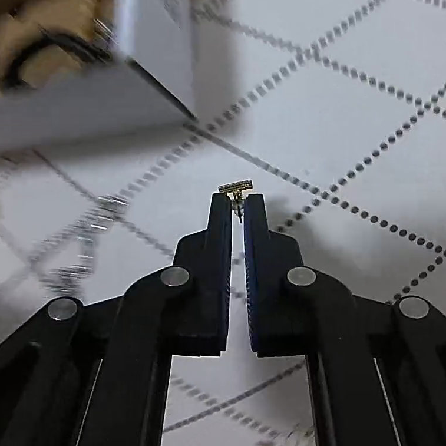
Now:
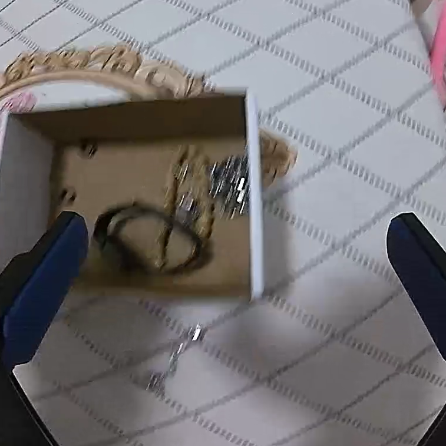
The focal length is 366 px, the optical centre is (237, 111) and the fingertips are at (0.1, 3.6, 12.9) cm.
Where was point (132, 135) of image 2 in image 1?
out of view
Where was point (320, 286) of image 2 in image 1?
[286, 113]
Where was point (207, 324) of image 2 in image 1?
[128, 190]
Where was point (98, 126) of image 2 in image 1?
out of view
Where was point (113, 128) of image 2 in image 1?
out of view
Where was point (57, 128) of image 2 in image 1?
out of view
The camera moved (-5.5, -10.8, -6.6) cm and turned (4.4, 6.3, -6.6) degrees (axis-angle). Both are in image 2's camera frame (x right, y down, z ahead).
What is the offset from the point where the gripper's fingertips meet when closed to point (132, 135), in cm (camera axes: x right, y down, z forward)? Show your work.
Match in image 1: out of view, so can't triangulate
Depth ~ 27.2 cm
Right of the camera ~ -8.1 cm
Down from the camera ~ 1.8 cm
From the fingertips = (right, down, depth) - fingertips = (-8.1, 1.8, 27.2) - (0.1, 3.6, 12.9) = (-8.2, -1.8, 14.3) cm
Between the fingers? no
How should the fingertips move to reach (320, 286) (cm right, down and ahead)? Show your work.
Match in image 1: (286, 113)
Lens distortion: too large to triangulate
Depth ~ 23.3 cm
Right of the camera ~ 5.9 cm
Down from the camera ~ 12.3 cm
From the fingertips = (right, down, depth) - fingertips = (5.9, 12.3, 23.3) - (0.1, 3.6, 12.9) = (5.8, 8.7, 10.4) cm
Between the fingers? no
